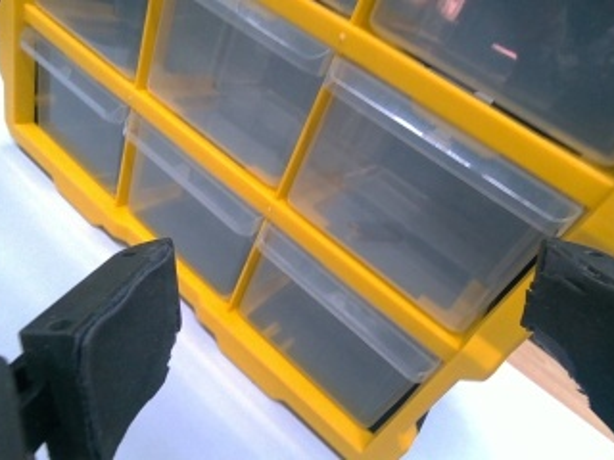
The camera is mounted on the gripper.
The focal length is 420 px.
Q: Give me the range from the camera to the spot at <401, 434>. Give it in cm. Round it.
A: 22 cm
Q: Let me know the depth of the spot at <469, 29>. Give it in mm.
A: 156 mm
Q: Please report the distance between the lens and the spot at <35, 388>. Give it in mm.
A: 62 mm
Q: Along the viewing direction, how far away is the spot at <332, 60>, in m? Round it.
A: 0.18 m
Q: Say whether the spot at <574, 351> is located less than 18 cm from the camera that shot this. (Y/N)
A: Y
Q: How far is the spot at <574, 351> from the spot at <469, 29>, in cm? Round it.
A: 13 cm
